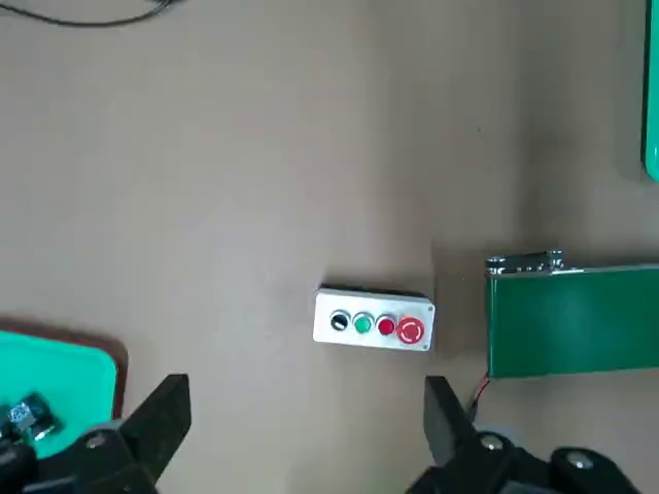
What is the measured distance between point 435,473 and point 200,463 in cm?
72.4

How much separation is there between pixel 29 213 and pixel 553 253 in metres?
0.810

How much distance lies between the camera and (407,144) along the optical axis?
23.76 inches

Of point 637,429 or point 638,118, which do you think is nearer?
point 638,118

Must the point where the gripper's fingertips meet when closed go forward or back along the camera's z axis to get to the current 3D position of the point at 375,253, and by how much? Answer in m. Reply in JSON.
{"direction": "forward", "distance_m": 0.471}

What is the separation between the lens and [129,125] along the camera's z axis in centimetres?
60.2

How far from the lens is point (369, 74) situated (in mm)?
589

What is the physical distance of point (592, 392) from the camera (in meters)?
0.656

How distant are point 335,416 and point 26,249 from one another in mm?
567

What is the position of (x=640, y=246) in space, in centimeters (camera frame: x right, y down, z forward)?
(48.7, -1.0, 62.2)

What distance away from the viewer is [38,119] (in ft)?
1.976

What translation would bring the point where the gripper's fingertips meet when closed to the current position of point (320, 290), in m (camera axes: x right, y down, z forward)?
(-0.007, 0.005, 0.429)

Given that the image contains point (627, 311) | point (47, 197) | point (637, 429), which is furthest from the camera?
point (637, 429)

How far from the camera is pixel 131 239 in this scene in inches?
24.69

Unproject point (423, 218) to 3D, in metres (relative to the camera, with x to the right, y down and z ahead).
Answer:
(0.143, -0.053, 0.619)

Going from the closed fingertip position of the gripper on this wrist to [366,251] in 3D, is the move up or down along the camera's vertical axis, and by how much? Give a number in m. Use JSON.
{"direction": "up", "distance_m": 0.052}

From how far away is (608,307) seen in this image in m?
0.573

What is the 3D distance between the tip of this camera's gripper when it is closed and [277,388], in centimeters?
54.0

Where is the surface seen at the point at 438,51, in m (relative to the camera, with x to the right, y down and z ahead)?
(0.157, -0.296, 0.584)

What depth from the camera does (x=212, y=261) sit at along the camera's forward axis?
631 millimetres

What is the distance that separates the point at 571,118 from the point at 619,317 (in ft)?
0.991

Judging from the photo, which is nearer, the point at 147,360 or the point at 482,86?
the point at 482,86

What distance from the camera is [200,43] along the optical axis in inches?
23.04

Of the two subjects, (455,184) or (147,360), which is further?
(147,360)

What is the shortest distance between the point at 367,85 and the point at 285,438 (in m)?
0.584

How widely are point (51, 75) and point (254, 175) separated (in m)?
0.336

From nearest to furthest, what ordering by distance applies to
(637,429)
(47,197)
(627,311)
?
(627,311) < (47,197) < (637,429)
